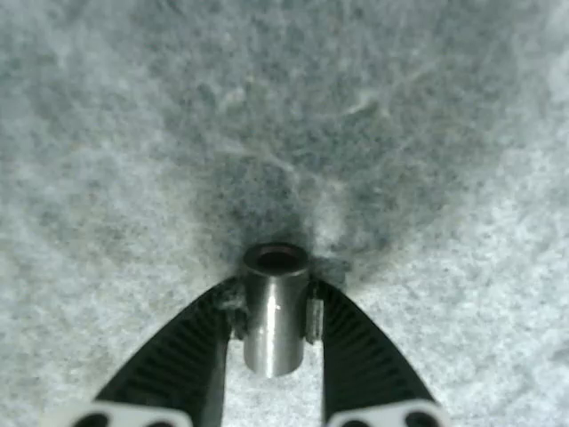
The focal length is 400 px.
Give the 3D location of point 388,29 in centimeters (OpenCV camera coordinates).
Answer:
(2.5, -4.9, 10.7)

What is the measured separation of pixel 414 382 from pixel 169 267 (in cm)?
9.2

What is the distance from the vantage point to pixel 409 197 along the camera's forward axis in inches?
5.07

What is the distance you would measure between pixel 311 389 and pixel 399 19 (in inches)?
5.32

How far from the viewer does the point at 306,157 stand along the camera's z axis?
0.124m

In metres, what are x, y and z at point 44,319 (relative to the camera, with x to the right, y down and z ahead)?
(-0.097, 0.041, 0.155)

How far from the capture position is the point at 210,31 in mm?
109

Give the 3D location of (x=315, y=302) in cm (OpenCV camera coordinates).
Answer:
(0.6, 2.6, 11.6)

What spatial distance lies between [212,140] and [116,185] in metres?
0.035

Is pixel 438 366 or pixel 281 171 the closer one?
pixel 281 171

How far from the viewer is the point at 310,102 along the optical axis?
116 mm

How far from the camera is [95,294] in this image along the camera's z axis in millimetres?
148

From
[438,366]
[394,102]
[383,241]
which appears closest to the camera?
[394,102]

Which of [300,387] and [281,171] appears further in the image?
[300,387]

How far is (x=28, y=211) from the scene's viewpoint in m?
0.134

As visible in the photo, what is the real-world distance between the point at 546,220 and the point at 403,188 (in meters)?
0.048

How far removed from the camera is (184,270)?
14.3 cm

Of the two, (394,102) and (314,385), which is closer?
(394,102)

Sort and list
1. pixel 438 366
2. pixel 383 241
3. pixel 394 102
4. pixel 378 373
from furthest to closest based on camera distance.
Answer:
pixel 438 366
pixel 383 241
pixel 394 102
pixel 378 373

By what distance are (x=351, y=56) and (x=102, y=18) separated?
0.068m

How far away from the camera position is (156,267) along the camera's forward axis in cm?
14.2

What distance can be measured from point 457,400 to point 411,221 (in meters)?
0.088

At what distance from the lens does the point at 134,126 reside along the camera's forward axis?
12.0cm
